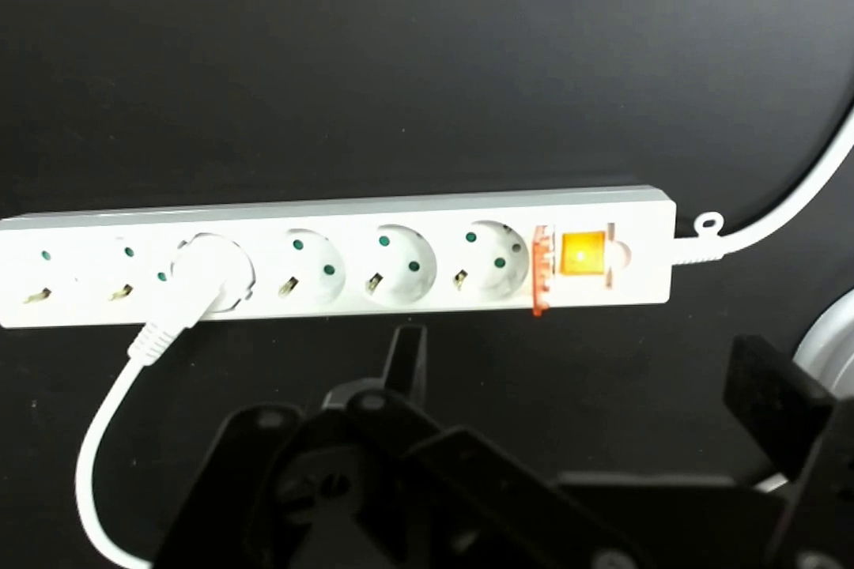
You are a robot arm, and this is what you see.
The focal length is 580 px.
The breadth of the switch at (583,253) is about 20 millimeters.
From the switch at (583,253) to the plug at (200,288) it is 182 millimeters.
